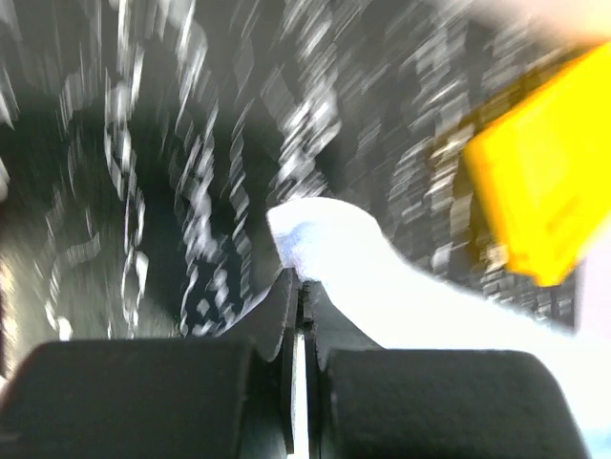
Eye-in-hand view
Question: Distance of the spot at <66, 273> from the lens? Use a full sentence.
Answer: Relative to the camera, the spot at <66, 273> sits at a depth of 31.2 cm.

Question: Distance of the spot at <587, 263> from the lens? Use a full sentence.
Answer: Relative to the camera, the spot at <587, 263> sits at a depth of 73.5 cm.

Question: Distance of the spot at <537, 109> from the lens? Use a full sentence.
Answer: Relative to the camera, the spot at <537, 109> sits at a depth of 55.5 cm.

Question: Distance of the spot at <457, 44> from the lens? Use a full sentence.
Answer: Relative to the camera, the spot at <457, 44> sits at a depth of 55.9 cm.

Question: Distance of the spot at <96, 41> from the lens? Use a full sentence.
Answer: Relative to the camera, the spot at <96, 41> sits at a depth of 32.4 cm.

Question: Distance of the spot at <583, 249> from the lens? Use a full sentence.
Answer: Relative to the camera, the spot at <583, 249> sits at a depth of 60.0 cm.

